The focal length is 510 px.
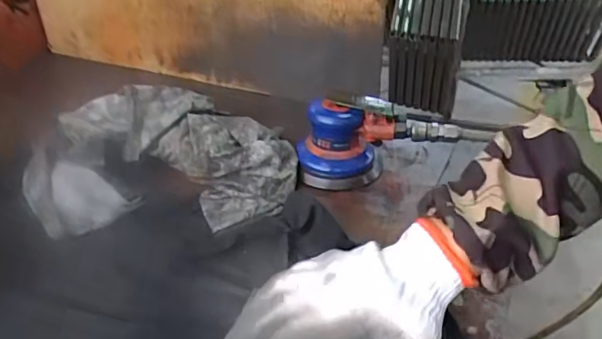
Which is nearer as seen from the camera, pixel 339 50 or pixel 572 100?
pixel 572 100

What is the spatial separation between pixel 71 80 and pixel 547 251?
2.879 ft

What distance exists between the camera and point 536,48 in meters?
2.067

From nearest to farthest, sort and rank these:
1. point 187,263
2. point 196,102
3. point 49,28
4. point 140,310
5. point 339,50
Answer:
1. point 140,310
2. point 187,263
3. point 196,102
4. point 339,50
5. point 49,28

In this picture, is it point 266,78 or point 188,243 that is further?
point 266,78

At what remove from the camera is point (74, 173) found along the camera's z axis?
0.548 m

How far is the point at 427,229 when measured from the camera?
389 millimetres

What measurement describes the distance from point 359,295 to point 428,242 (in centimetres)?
7.0

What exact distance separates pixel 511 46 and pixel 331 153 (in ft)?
5.653

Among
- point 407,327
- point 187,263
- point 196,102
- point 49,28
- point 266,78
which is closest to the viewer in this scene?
point 407,327

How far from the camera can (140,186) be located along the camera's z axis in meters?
0.576

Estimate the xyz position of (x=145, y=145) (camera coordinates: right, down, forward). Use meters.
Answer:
(-0.181, -0.028, 0.593)

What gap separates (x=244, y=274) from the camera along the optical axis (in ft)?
1.578

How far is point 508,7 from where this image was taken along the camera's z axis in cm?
193.4

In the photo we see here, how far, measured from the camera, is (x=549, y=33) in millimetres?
2029

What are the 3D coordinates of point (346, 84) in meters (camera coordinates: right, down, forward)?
(0.073, -0.135, 0.810)

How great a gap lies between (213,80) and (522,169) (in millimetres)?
596

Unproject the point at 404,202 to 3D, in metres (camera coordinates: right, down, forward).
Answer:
(0.118, 0.038, 0.577)

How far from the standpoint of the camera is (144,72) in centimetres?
89.2

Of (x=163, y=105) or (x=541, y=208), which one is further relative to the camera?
(x=163, y=105)

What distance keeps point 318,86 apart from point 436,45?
0.858 m

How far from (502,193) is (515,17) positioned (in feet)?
6.197

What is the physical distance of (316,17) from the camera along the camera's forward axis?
708mm
